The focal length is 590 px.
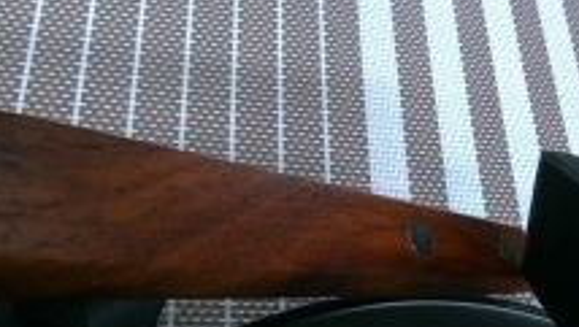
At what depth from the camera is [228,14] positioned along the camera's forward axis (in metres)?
0.17

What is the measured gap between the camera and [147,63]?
0.15 m

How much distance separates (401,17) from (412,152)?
0.05m

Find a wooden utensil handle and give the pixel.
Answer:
(185, 214)

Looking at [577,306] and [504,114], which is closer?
[577,306]

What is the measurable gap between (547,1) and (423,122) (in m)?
0.08

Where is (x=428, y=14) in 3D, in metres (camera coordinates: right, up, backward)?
(0.044, 0.047, -0.188)

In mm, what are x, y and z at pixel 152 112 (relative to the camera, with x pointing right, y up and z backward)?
(-34, 13, -149)

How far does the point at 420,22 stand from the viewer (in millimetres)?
185

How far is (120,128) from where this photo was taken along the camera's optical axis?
14.5cm

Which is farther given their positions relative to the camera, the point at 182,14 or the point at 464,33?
the point at 464,33

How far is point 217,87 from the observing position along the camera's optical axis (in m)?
0.16

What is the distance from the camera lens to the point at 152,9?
161 millimetres

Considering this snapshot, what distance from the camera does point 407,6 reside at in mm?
187

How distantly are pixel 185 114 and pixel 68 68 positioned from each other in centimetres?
3.1

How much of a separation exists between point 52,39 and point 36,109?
0.02 metres

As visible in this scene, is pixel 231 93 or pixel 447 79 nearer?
pixel 231 93

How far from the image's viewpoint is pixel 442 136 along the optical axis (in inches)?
6.69
